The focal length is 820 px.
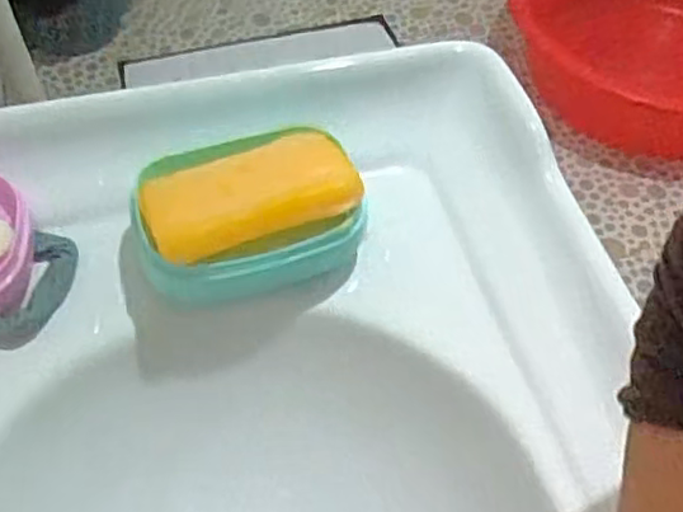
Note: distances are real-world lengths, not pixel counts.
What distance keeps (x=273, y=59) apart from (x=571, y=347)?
1.250 meters

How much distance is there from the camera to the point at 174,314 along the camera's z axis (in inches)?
16.71

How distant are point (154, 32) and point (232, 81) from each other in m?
1.099

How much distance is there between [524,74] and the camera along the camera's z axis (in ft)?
4.951

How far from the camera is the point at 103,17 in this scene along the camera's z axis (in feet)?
4.660

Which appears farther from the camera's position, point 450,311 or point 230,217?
point 450,311

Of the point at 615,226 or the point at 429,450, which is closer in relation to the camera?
the point at 429,450

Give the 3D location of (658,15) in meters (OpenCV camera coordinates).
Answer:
(0.614, -0.465, 1.565)

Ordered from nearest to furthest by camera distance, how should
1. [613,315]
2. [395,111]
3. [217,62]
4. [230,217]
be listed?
1. [230,217]
2. [613,315]
3. [395,111]
4. [217,62]

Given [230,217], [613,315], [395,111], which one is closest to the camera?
[230,217]

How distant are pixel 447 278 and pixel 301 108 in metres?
0.132

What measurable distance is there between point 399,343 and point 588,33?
1258 millimetres

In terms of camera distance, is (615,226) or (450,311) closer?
(450,311)

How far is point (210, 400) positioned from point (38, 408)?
0.288 ft

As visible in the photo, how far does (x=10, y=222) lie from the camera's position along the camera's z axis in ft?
1.394

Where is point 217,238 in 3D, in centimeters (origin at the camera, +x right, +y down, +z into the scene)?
(-5.9, -0.9, 39.0)

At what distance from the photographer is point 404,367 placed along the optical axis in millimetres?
448

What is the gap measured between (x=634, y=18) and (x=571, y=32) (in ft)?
0.471

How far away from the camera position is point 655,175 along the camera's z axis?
54.15 inches

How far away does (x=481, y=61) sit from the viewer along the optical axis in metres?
0.497

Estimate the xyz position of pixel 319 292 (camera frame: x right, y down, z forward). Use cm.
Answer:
(-1.2, 1.9, 43.7)

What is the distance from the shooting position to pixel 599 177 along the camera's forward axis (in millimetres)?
1382

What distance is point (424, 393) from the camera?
0.451 meters
